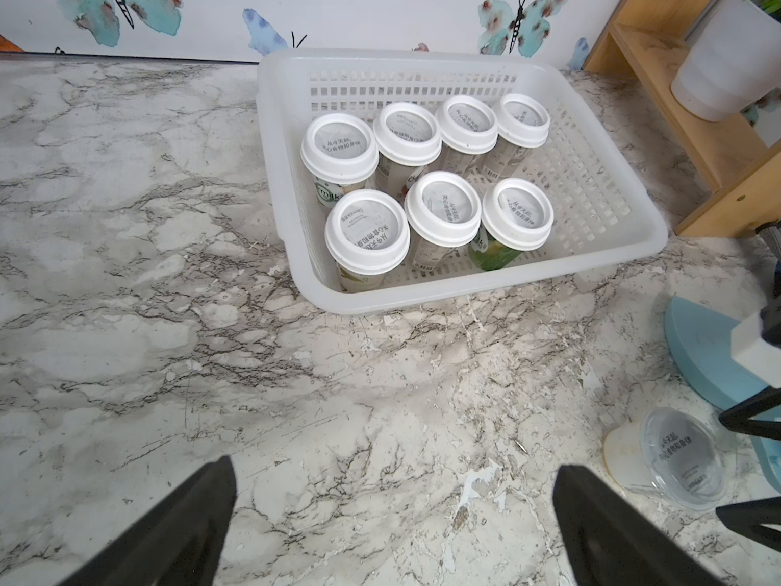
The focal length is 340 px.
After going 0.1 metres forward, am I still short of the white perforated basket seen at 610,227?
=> yes
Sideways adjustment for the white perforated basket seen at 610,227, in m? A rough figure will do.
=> 0.22 metres right or so.
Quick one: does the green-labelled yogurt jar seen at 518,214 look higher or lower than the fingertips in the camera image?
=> The green-labelled yogurt jar seen at 518,214 is higher in the camera image.
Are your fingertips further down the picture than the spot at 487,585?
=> No.
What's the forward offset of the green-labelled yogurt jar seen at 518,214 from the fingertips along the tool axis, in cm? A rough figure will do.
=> 25 centimetres from the fingertips.
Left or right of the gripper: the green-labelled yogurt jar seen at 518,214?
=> Right for the green-labelled yogurt jar seen at 518,214.
